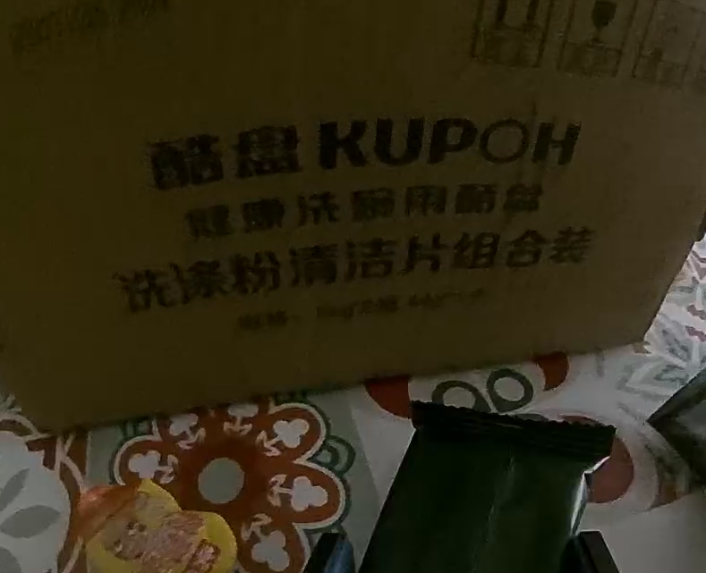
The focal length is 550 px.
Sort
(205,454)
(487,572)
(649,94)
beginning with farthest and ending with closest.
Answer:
(205,454), (649,94), (487,572)

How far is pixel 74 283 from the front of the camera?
0.438 feet

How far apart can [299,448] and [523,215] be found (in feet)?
0.32

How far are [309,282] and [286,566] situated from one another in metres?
0.08

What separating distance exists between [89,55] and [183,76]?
2.2cm

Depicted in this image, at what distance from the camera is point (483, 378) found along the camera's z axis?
0.610 ft

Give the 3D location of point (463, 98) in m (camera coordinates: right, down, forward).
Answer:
(0.024, -0.045, 0.122)

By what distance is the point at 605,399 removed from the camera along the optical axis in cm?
17.8

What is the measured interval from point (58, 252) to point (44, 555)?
9.0 centimetres

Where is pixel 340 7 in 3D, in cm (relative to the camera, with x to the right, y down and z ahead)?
(-0.5, -5.9, 10.5)

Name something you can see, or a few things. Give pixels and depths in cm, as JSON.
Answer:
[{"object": "yellow wrapped snack", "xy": [162, 546], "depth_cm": 12.2}, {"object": "dark green snack packet", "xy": [493, 479], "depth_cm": 11.8}, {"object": "cardboard box", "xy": [323, 157], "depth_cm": 12.7}]

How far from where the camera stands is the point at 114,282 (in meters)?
0.14

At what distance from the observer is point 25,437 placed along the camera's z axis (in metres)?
0.17

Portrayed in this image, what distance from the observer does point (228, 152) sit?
0.12m

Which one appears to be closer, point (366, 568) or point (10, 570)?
point (366, 568)

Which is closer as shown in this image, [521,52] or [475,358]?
[521,52]

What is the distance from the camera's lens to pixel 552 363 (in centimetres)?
19.2

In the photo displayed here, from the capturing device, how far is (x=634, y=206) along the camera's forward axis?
14.8cm
